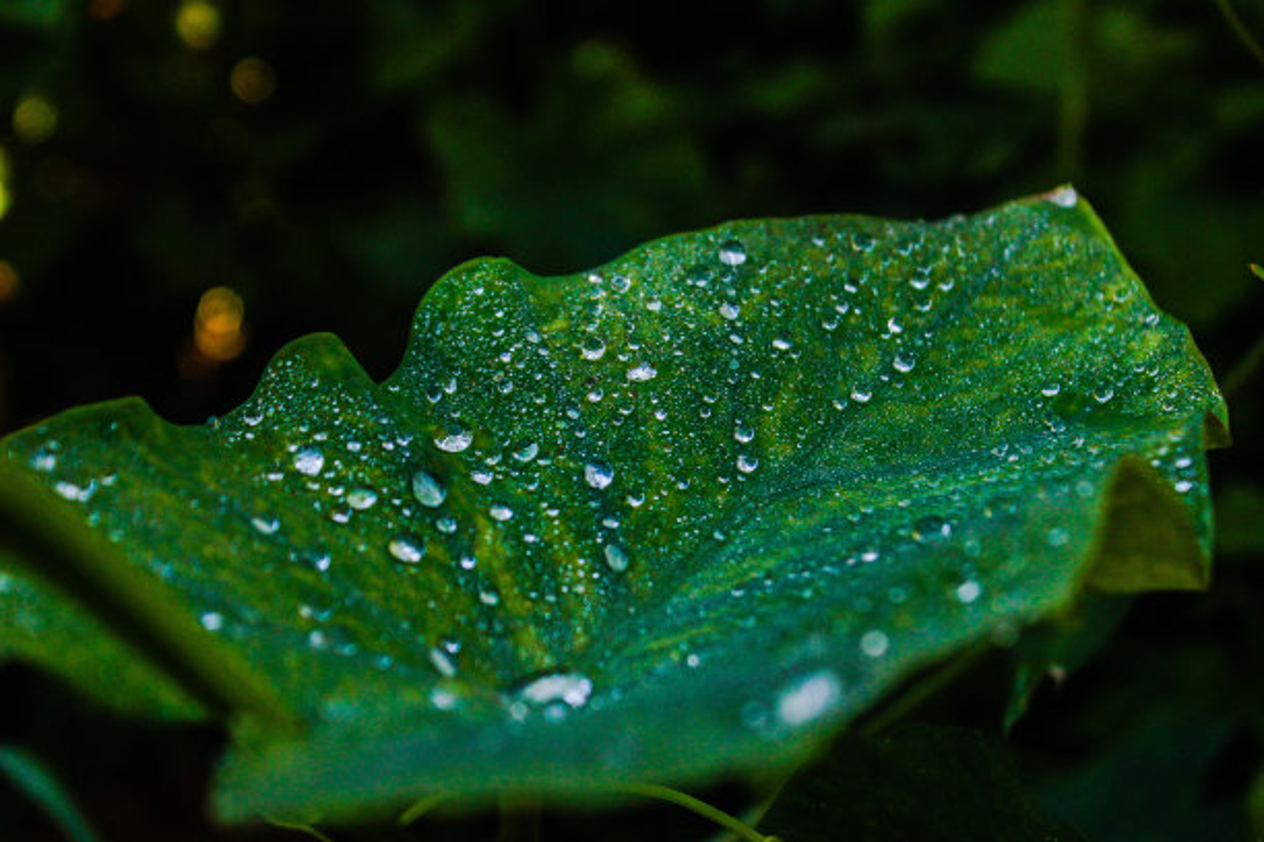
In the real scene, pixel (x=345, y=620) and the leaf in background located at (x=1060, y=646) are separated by fifteen centimetres, point to point.
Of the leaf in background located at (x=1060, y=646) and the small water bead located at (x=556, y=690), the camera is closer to the small water bead.
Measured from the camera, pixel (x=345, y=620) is twenty-two centimetres away.
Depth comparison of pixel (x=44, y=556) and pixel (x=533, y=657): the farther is pixel (x=533, y=657).
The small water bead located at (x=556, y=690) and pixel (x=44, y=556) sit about six centimetres from each other.
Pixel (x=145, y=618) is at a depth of eighteen centimetres.
